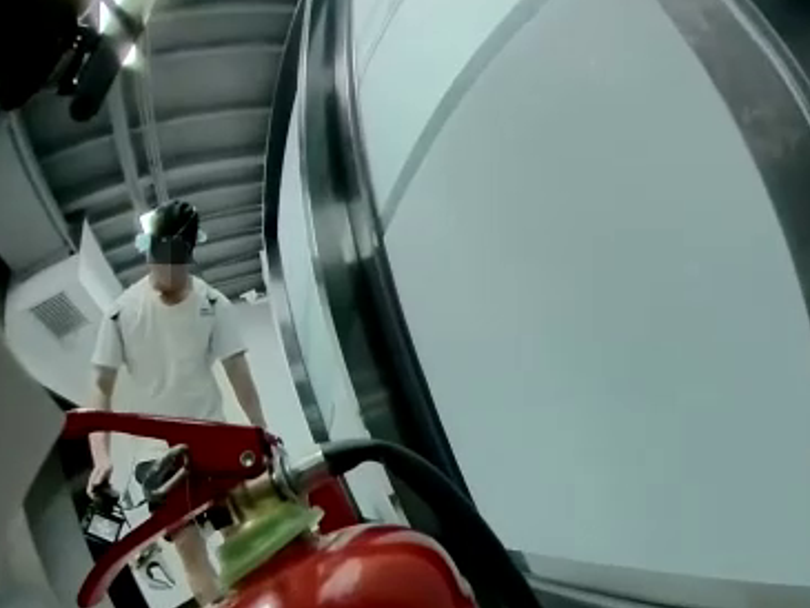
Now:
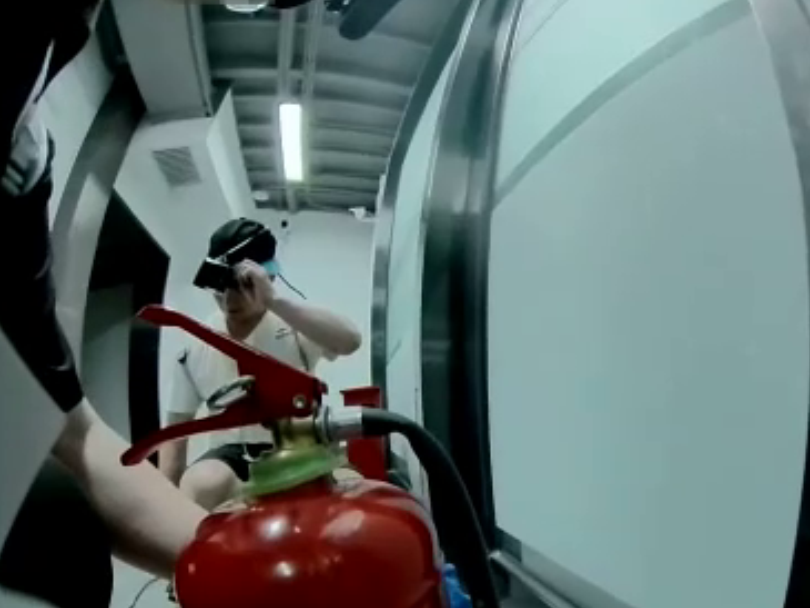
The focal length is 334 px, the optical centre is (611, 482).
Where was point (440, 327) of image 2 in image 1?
[370, 378]
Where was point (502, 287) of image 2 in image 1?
[419, 311]
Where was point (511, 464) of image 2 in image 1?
[490, 484]
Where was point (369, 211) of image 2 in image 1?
[260, 292]
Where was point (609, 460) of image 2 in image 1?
[589, 439]
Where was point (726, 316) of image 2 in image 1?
[662, 250]
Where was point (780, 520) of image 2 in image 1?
[786, 432]
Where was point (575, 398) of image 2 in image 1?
[533, 390]
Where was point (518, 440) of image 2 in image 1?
[488, 456]
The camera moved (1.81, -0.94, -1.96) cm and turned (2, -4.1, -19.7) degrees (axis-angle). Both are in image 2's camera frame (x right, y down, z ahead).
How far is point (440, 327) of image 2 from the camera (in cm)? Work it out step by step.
Same point in image 1: (370, 378)
Lens distortion: too large to triangulate
Depth ≈ 62.4 cm
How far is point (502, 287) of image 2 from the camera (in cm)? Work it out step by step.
Same point in image 1: (419, 311)
Lens distortion: too large to triangulate
Depth ≈ 51.1 cm
